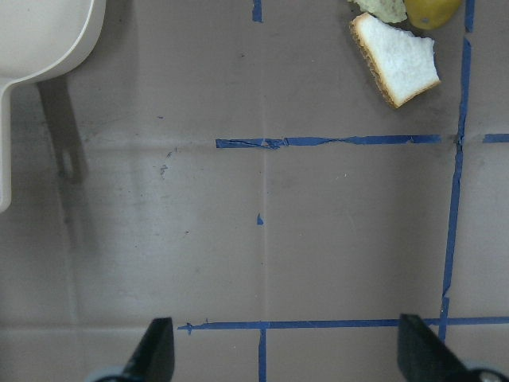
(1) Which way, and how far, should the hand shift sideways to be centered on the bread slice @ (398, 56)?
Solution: It's 0.144 m right.
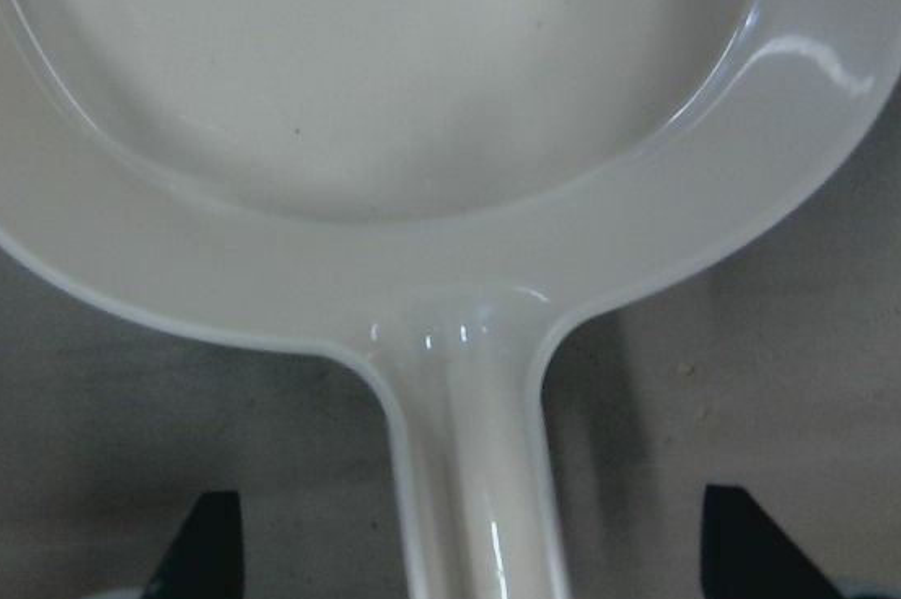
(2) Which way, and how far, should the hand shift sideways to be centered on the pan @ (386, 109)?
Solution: It's 0.018 m left.
